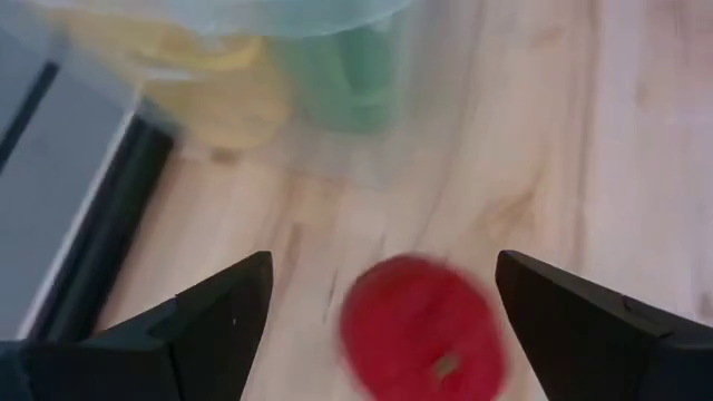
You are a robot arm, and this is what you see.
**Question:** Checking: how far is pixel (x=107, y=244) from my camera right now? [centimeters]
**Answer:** 20.5 cm.

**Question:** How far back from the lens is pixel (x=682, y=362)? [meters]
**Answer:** 0.054 m.

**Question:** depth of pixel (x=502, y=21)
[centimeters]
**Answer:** 22.8 cm.

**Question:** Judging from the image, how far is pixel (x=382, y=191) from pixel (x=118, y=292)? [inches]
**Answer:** 6.3 in.

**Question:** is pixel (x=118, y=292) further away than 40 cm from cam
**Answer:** No.

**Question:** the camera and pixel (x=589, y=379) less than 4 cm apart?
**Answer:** No.

